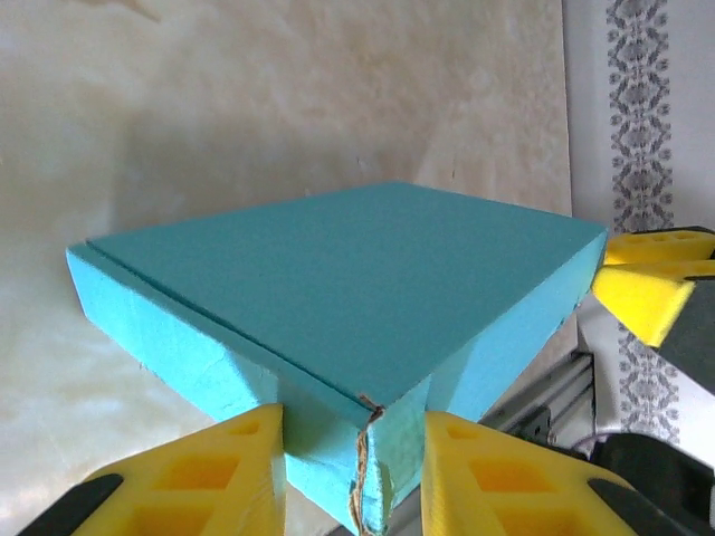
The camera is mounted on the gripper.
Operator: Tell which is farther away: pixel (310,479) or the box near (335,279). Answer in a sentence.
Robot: Comparing pixel (310,479) with the box near (335,279), the object at greater depth is the box near (335,279).
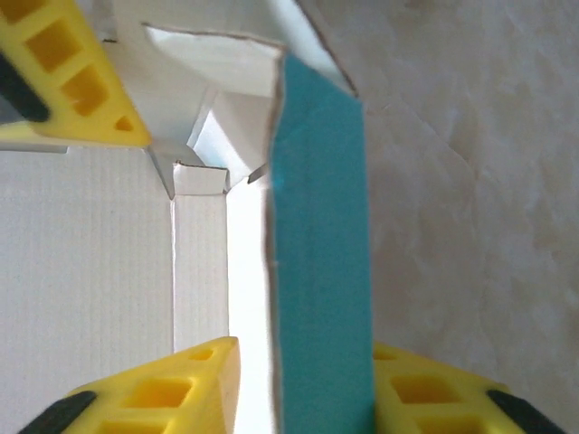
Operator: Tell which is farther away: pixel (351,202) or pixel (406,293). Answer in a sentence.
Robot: Comparing pixel (351,202) with pixel (406,293), the object at greater depth is pixel (406,293).
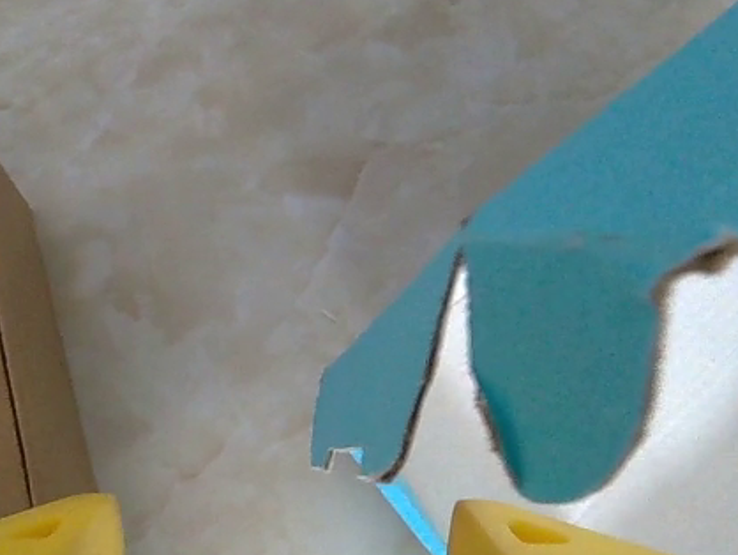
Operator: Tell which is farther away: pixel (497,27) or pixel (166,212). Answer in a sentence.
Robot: Comparing pixel (497,27) with pixel (166,212), the object at greater depth is pixel (497,27).
